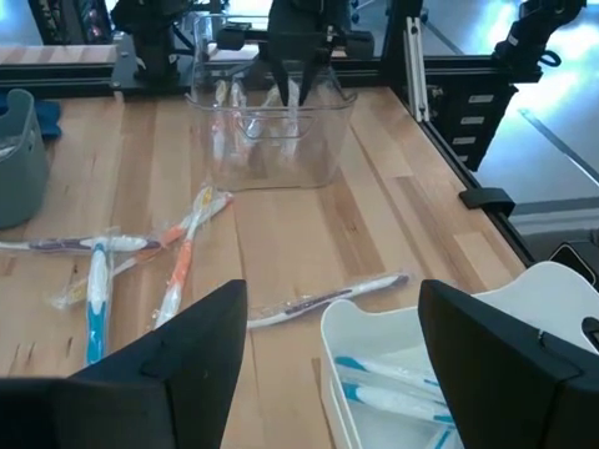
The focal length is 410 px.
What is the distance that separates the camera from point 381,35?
2.189ft

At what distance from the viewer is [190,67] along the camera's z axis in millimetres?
598

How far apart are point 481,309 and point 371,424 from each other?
22.1 cm

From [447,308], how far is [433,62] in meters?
0.688

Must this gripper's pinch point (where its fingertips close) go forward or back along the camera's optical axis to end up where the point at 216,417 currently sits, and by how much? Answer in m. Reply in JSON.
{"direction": "back", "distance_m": 0.031}

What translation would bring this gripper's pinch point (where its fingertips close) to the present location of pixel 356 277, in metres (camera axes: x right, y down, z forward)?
(0.041, 0.029, 0.263)

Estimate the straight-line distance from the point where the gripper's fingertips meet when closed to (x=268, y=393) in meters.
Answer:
0.210

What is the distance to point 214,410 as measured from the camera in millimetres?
77

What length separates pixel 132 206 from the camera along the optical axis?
1.386 ft

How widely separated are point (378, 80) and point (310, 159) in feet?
0.987

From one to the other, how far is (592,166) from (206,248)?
2.281 meters

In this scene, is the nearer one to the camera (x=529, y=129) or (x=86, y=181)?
(x=86, y=181)

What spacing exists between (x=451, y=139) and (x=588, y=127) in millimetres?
2117

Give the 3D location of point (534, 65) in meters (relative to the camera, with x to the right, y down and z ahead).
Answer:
(0.401, -0.271, 0.681)

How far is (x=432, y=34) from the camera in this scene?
121.75 inches

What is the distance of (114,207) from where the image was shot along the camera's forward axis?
41.9cm

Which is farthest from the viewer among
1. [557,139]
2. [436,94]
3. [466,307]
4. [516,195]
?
[557,139]

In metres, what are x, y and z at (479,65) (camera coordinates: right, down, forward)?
(0.310, -0.274, 0.690)

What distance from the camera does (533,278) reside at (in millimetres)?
301

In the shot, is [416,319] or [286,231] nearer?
[416,319]

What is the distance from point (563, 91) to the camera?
2.610 meters

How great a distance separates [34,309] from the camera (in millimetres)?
328

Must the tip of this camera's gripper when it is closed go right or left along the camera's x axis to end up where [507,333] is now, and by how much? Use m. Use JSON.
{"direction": "right", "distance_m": 0.027}

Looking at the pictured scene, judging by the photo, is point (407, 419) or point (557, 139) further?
point (557, 139)

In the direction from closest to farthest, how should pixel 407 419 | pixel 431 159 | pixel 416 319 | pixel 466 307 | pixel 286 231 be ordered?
pixel 466 307 < pixel 407 419 < pixel 416 319 < pixel 286 231 < pixel 431 159

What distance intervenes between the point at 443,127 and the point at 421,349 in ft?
1.686

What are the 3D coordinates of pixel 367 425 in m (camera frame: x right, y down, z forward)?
(0.046, 0.137, 0.271)
